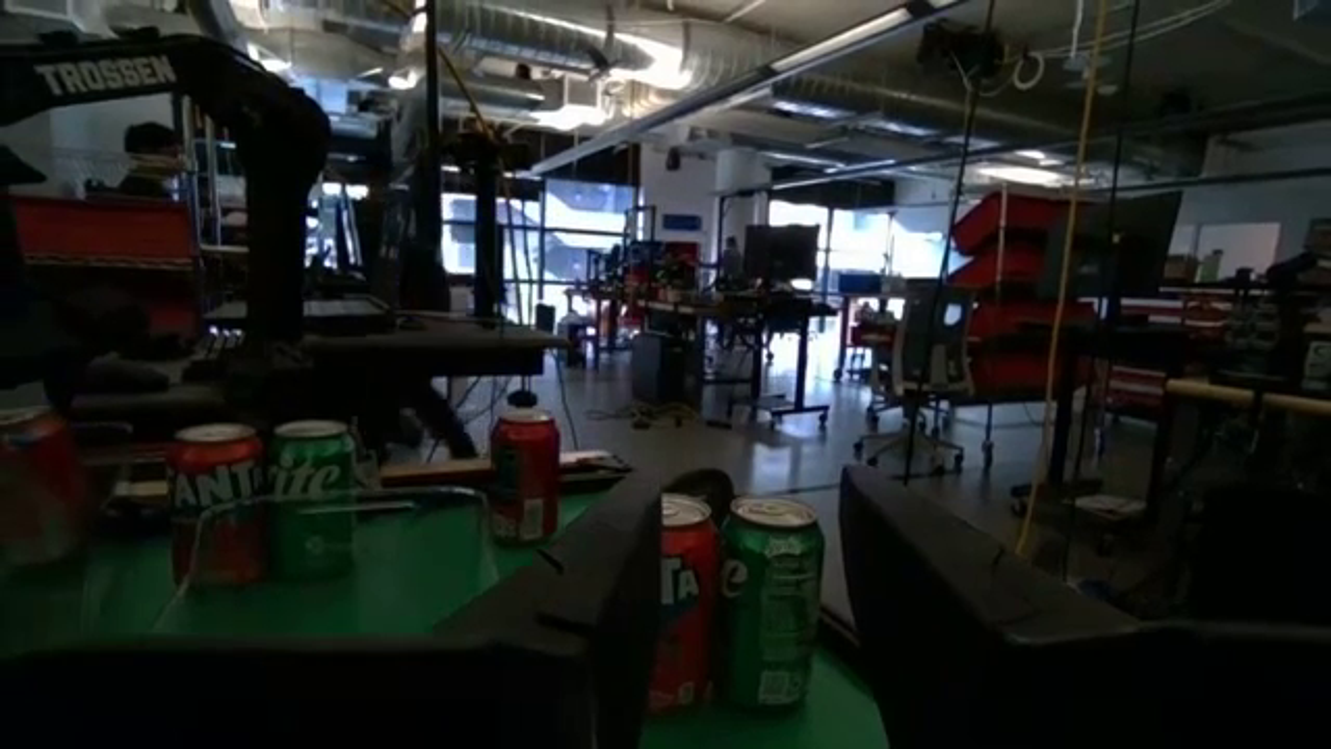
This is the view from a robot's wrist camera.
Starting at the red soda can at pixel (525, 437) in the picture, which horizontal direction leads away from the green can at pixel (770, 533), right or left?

left

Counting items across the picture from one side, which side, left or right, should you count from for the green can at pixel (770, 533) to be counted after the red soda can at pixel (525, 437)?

left

